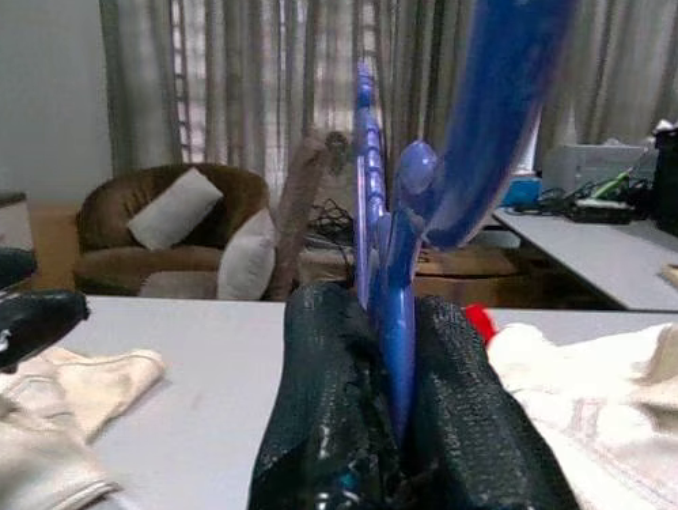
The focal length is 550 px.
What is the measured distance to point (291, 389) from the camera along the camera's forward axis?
2.68 inches

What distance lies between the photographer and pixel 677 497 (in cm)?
23.2

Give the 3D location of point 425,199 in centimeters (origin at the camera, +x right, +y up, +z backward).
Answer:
(1.0, 0.6, -6.2)

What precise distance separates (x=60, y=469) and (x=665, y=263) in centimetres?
109.9

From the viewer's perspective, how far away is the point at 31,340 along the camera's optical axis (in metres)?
0.214

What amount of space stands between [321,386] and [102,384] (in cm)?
49.9

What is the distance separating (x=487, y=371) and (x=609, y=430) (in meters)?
0.217

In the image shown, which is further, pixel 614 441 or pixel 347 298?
pixel 614 441

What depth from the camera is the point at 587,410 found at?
26.0cm

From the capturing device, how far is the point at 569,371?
518 mm

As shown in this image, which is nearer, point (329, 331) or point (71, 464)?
point (329, 331)

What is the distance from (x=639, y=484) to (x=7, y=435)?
0.331 m

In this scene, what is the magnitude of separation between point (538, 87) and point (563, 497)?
42 millimetres

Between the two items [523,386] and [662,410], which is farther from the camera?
[523,386]

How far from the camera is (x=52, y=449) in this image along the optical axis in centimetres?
31.5

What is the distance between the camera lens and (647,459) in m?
0.244

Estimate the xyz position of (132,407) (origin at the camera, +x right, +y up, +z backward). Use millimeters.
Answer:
(-195, -143, -509)

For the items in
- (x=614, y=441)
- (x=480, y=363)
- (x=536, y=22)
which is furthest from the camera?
(x=614, y=441)

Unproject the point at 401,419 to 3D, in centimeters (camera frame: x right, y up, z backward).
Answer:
(0.8, -2.1, -7.0)

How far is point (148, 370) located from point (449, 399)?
20.17 inches

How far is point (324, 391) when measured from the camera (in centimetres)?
6.5

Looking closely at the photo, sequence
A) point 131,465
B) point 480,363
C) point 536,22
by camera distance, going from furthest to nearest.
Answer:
point 131,465 → point 480,363 → point 536,22

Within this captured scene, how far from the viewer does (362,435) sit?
6.1cm
